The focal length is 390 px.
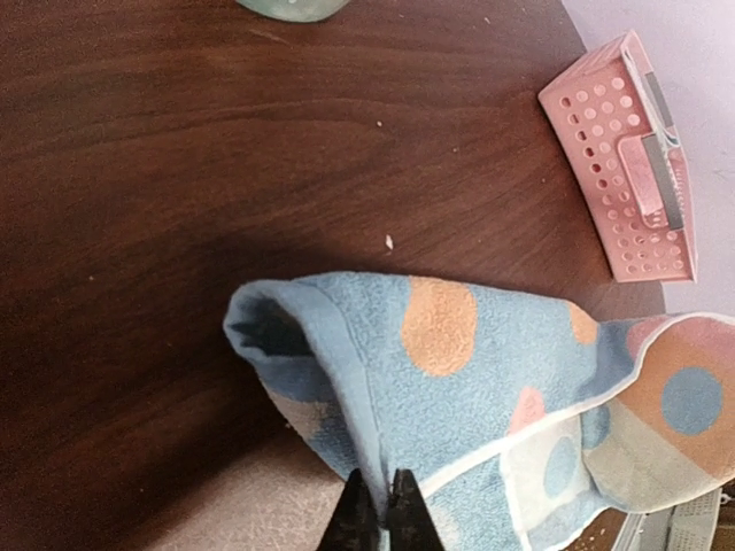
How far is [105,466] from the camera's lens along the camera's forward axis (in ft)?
0.265

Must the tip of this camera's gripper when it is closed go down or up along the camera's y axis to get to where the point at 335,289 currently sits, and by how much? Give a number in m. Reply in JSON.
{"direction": "up", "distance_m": 0.052}

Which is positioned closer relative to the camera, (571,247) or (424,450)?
(424,450)

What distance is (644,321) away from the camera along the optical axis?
8.80 inches

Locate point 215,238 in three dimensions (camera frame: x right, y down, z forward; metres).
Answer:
(-0.050, -0.015, 0.111)

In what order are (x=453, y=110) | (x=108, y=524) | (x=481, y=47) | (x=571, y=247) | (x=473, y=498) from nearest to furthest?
1. (x=108, y=524)
2. (x=473, y=498)
3. (x=453, y=110)
4. (x=481, y=47)
5. (x=571, y=247)

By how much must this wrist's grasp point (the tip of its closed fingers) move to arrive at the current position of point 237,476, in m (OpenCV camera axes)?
(-0.044, 0.006, 0.011)

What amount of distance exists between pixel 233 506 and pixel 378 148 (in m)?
0.145

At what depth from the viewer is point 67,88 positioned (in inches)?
3.22

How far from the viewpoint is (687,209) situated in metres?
0.335

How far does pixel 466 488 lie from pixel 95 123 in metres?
0.195

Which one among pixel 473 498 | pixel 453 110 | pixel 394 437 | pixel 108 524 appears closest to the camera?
pixel 108 524

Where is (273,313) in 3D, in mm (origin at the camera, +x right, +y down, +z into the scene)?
(-29, 7, 104)

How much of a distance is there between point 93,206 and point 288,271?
0.216ft

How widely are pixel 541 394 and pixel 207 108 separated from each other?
0.205m

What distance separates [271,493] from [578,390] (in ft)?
0.618

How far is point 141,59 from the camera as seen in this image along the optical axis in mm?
97

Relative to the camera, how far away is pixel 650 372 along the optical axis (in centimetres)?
21.1

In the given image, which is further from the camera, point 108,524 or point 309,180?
point 309,180

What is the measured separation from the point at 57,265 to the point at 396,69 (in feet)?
0.548

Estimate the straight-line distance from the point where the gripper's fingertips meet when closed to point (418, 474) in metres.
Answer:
0.045

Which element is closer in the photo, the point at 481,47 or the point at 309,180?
the point at 309,180

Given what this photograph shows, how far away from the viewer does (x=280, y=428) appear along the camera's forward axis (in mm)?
116

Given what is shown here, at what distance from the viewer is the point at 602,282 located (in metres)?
0.305

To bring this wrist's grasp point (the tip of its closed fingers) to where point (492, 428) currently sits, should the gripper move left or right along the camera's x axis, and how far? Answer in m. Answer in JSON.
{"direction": "right", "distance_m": 0.051}

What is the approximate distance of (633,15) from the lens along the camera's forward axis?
1.332 feet

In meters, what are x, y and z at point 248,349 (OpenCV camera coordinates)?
(-0.037, 0.018, 0.105)
